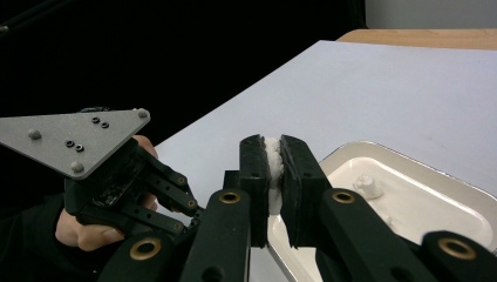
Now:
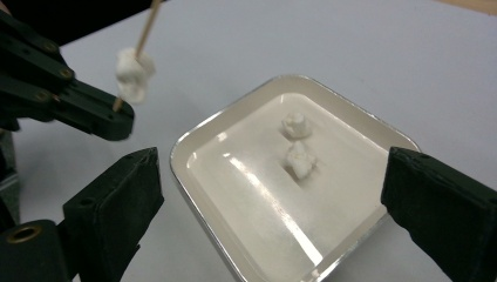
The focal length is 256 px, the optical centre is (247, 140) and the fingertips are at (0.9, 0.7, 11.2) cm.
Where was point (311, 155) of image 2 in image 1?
[385, 214]
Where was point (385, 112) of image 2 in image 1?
[459, 167]
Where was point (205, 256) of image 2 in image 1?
out of view
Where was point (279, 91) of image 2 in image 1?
[347, 157]
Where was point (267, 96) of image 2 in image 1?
[337, 163]
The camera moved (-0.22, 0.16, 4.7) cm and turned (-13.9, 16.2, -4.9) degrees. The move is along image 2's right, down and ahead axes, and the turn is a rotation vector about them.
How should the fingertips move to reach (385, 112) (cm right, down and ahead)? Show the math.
In image 1: (459, 167)
Lens distortion: small, but there's too little parallax to triangulate reliably
Depth by eye ≈ 22.4 cm
Right of the camera = (x − centre x) × depth / focal length = (385 − 247) × 22.4 / 256 = 12.1 cm
Down from the camera = (y − centre y) × depth / focal length = (112 − 140) × 22.4 / 256 = -2.4 cm
Offset = (right, down, depth) − fingertips = (12.1, -2.4, 22.4) − (0.9, 0.7, 11.2) = (11.2, -3.1, 11.2) cm
Is that point where the fingertips would close? no
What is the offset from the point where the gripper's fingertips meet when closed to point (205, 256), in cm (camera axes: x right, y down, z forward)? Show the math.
In image 1: out of view, so can't triangulate
Depth by eye ≈ 17.3 cm
Right of the camera = (x − centre x) × depth / focal length = (205 − 247) × 17.3 / 256 = -2.8 cm
Down from the camera = (y − centre y) × depth / focal length = (256 − 140) × 17.3 / 256 = 7.8 cm
Offset = (right, down, depth) − fingertips = (-2.8, 7.8, 17.3) − (0.9, 0.7, 11.2) = (-3.7, 7.1, 6.1) cm
Is that point where the fingertips would close? no
